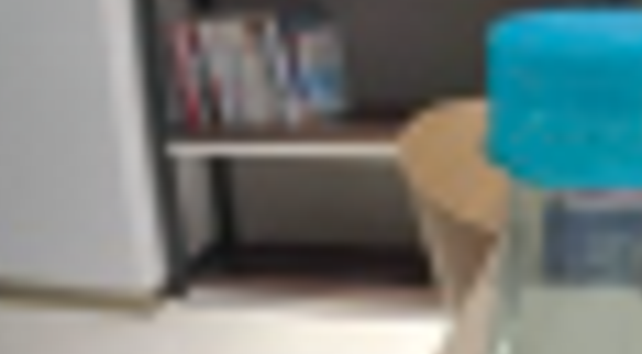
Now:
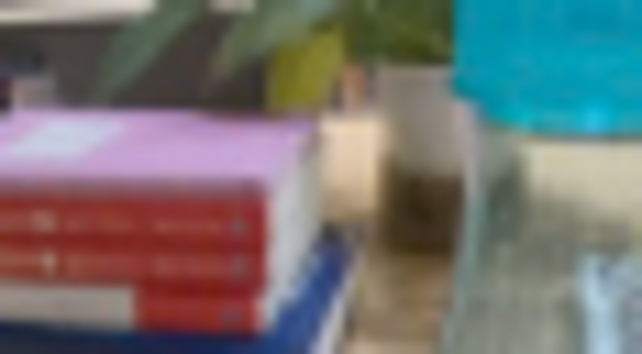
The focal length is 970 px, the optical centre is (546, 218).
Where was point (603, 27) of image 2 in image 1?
moved
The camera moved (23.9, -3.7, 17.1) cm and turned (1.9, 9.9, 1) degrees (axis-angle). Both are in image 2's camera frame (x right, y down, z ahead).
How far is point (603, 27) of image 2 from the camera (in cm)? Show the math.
Same point in image 1: it moved, so can't triangulate
Estimated depth: about 10.5 cm
